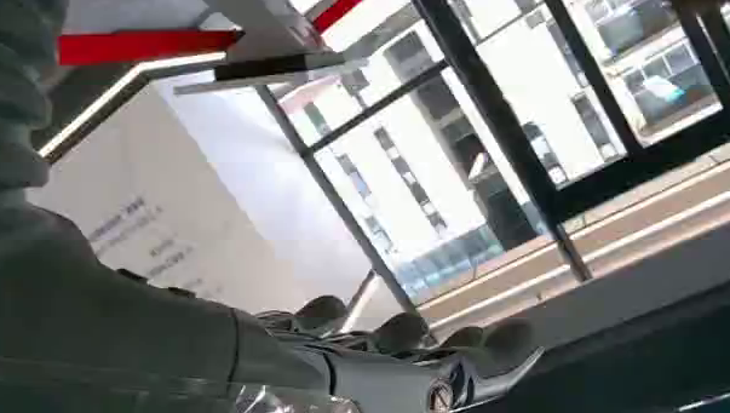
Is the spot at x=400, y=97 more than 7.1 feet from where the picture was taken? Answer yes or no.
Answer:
yes
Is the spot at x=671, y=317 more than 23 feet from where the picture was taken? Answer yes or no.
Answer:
no
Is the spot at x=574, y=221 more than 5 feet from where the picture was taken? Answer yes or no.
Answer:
yes
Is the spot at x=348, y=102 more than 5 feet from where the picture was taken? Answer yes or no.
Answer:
yes
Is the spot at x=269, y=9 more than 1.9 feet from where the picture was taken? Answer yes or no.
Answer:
yes
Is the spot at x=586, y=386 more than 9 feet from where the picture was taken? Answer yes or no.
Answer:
yes
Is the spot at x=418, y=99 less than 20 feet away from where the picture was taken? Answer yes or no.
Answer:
yes
